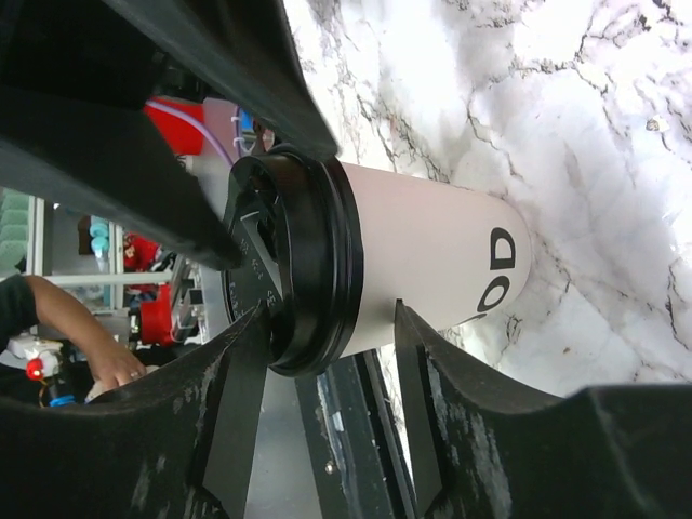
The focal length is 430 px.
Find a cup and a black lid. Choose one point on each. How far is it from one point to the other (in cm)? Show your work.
Cup: pixel (342, 240), depth ≈ 12.9 cm
Black lid: pixel (292, 218), depth ≈ 12.9 cm
Offset in the image plane ≈ 1.6 cm
Depth offset = 12.9 − 12.9 = 0.0 cm
Total distance = √(offset in the image plane² + depth offset²) = √(1.6² + 0.0²) = 1.6 cm
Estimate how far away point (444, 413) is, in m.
0.077
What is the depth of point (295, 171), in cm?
13.7
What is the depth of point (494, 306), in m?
0.193
